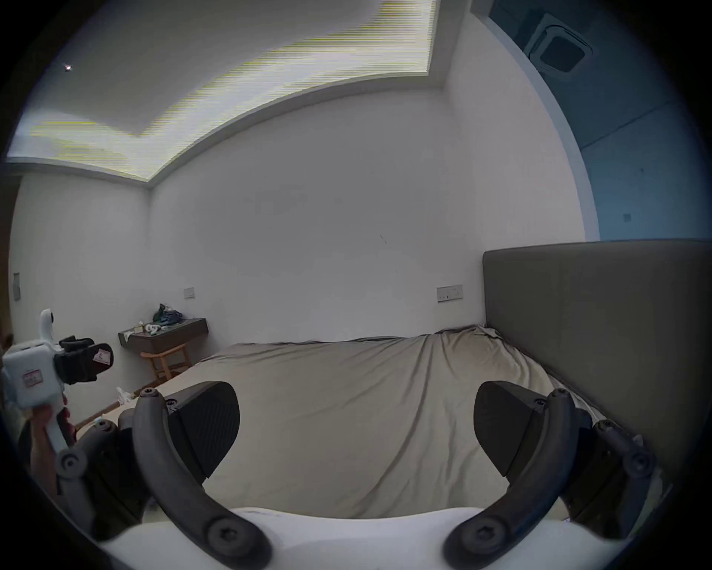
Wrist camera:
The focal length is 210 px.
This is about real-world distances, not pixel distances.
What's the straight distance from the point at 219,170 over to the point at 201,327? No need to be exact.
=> Roughly 139 cm in a straight line.
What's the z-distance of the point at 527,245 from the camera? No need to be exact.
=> About 77 cm from the camera.
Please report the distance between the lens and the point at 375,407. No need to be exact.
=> I'd estimate 67 cm.
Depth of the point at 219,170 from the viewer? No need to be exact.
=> Its depth is about 142 cm.
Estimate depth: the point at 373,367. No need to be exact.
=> 99 cm, roughly.
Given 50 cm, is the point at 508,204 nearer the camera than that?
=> No.
